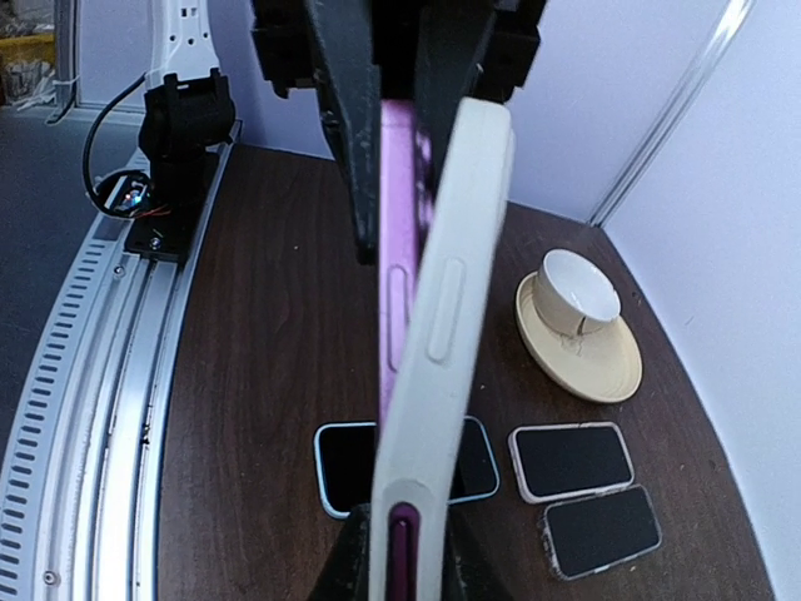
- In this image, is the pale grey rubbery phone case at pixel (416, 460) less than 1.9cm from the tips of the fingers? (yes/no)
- No.
